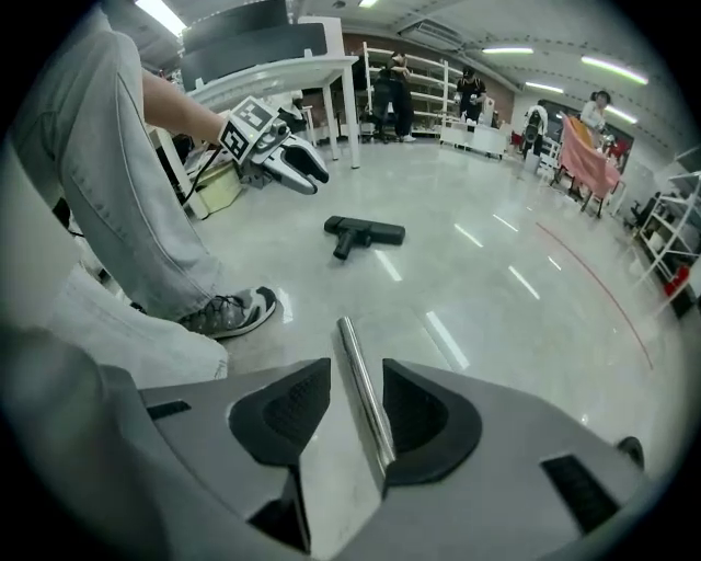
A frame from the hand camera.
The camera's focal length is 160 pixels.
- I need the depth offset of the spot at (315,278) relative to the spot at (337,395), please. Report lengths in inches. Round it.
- About 7 inches.
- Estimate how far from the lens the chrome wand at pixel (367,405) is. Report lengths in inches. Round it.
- About 8 inches.
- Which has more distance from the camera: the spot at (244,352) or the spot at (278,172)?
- The spot at (244,352).
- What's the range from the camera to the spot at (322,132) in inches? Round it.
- About 105 inches.
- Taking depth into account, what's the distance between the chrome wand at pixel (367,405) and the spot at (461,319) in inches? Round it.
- About 10 inches.
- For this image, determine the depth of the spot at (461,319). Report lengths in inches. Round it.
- About 12 inches.
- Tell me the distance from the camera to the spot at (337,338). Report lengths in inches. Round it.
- About 12 inches.
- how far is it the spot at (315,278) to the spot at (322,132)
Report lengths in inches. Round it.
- About 149 inches.
